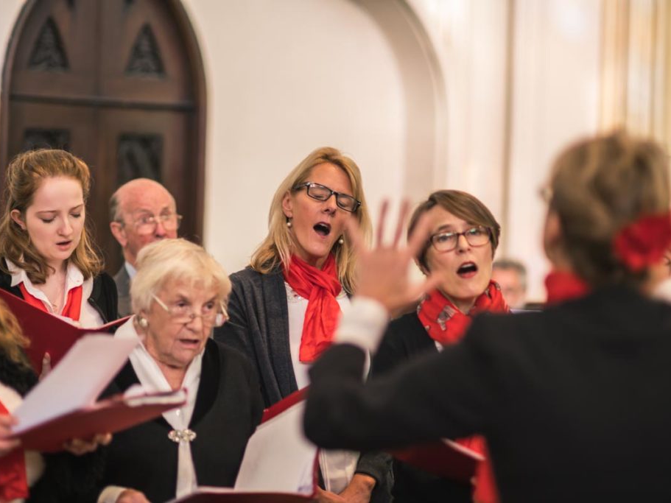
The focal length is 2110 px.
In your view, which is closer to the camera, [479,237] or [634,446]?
[634,446]

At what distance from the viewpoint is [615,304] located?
11.2 ft

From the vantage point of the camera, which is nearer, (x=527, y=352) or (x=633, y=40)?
(x=527, y=352)

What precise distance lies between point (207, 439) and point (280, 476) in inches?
16.4

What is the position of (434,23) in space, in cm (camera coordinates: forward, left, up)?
(1383, -65, 149)

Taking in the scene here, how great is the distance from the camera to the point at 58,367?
4.47 m

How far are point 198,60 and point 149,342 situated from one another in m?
7.10

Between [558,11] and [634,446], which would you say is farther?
[558,11]

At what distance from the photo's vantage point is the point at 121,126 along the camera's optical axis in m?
12.7

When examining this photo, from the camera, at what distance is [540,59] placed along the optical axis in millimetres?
14377

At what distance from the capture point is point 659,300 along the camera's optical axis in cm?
353

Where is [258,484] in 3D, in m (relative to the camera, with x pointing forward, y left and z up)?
(5.29, 0.19, -0.58)

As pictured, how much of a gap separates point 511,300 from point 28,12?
3188mm

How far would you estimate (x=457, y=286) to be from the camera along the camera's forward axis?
254 inches

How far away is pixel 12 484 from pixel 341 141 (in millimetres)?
9085

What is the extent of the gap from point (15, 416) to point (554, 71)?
10.4 m

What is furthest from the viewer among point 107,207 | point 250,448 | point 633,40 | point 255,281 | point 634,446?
point 633,40

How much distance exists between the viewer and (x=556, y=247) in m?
3.53

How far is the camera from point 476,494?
161 inches

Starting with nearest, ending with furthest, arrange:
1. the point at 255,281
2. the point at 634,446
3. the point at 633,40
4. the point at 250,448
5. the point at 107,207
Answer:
the point at 634,446
the point at 250,448
the point at 255,281
the point at 107,207
the point at 633,40

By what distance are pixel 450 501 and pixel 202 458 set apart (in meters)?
0.68

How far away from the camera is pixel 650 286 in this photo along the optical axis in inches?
140

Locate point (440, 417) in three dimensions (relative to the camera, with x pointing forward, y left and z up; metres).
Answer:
(3.38, -0.17, -0.27)
